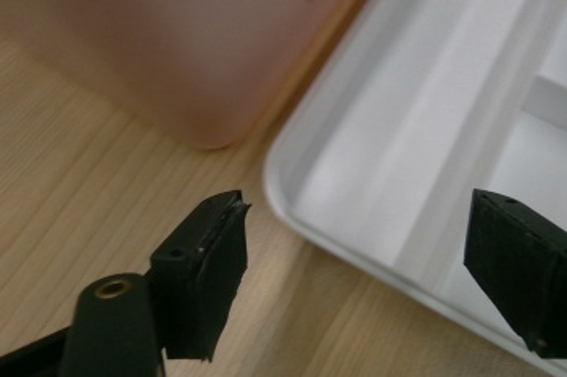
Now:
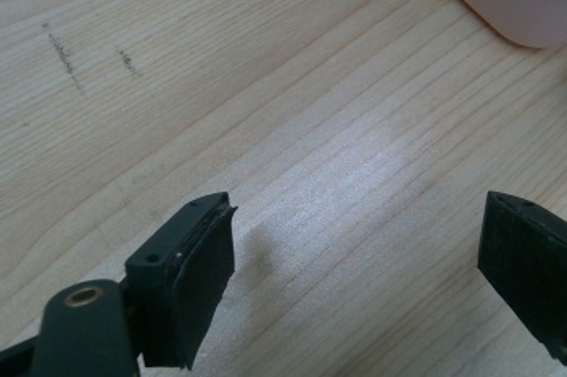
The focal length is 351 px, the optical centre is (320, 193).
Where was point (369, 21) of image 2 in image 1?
[87, 170]
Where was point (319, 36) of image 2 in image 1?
[47, 198]
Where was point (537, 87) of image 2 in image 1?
[232, 179]
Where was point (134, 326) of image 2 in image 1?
on the gripper
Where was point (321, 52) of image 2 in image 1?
[52, 212]
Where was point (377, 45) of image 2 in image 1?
[98, 189]
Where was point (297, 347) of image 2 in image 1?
out of view
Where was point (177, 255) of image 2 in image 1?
on the gripper
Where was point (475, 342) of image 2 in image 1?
out of view
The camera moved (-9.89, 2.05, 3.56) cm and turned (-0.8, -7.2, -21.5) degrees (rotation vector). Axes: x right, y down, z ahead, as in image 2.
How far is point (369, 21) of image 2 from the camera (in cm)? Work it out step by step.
Same point in image 1: (87, 170)
Lens distortion: small
Without the rotation = (87, 170) rotated by (0.8, 7.2, 21.5) degrees = (168, 96)
Shift in x = 168 - 369 = -201 px
Pixels from centre = 168 - 320 = -152 px
Depth = (focal length * move right - pixels from centre * move ahead) / shift = (351 * (-9.89) - (-152) * 3.56) / (-201) = (-3471.39 - (-541.12)) / (-201) = -2930.27 / (-201) = 14.6 cm
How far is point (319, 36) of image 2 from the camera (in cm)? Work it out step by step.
Same point in image 1: (47, 198)
Lens distortion: small
Without the rotation = (47, 198) rotated by (0.8, 7.2, 21.5) degrees = (127, 108)
Shift in x = 127 - 319 = -192 px
Pixels from centre = 127 - 320 = -193 px
Depth = (focal length * move right - pixels from centre * move ahead) / shift = (351 * (-9.89) - (-193) * 3.56) / (-192) = (-3471.39 - (-687.08)) / (-192) = -2784.31 / (-192) = 14.5 cm
